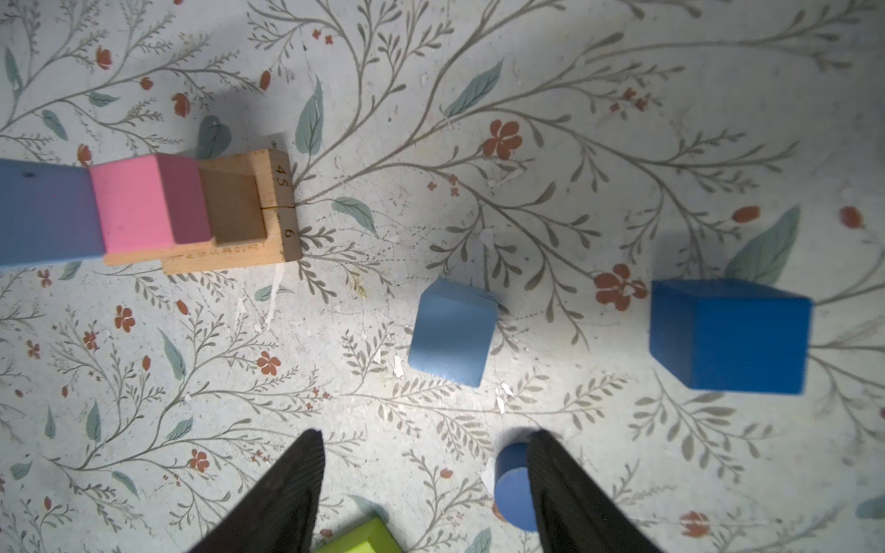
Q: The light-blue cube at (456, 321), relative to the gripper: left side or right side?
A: right
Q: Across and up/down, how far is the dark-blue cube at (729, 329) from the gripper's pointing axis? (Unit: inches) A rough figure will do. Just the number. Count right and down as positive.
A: (+4, -1)
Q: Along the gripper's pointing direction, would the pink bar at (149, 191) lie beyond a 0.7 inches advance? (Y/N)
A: Y
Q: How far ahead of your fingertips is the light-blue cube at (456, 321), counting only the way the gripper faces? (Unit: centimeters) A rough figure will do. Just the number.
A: 3
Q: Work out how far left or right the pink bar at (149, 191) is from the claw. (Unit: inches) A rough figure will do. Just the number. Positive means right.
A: -4
